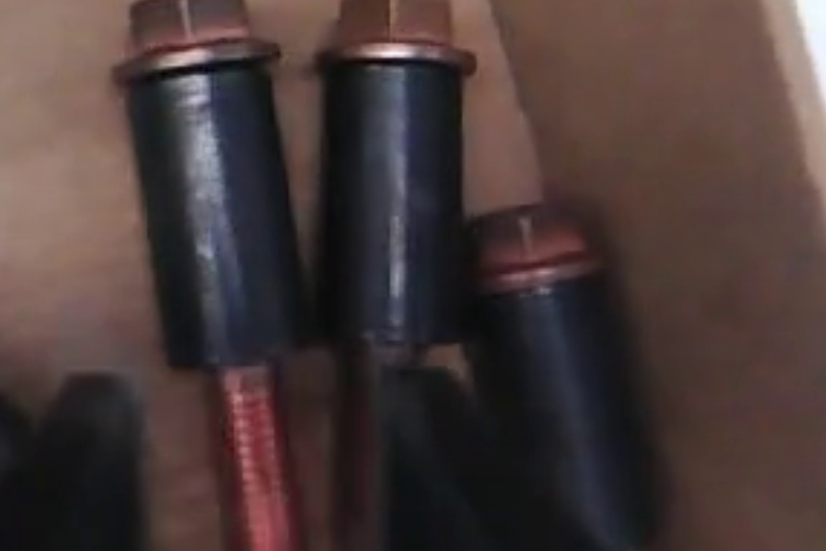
Question: Width of the copper bolt seen at (535,243) greater than 30 millimeters?
(1) Yes
(2) No
Answer: (2) No

